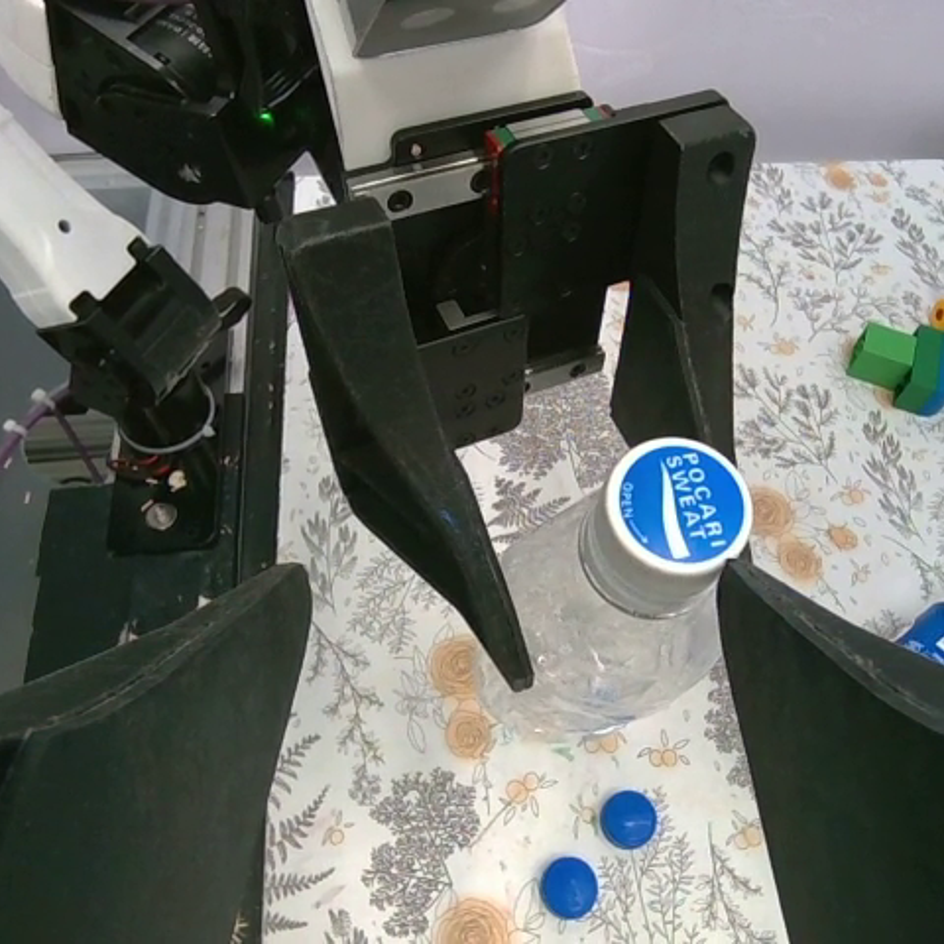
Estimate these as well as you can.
At a constant speed, which of the blue cap at [569, 884] or the white cap at [669, 516] would the camera reach sooner if heading straight for it?
a) the blue cap
b) the white cap
Answer:
b
If a grayscale depth render shows close things white and distant things black, which would be blacker, the blue cap at [569, 884] or the white cap at [669, 516]?
a) the blue cap
b) the white cap
Answer:
a
If the picture were mirrored top-to-bottom, would the white cap at [669, 516] then sit nearer the top edge than the blue cap at [569, 884]?
a) no
b) yes
Answer:
a
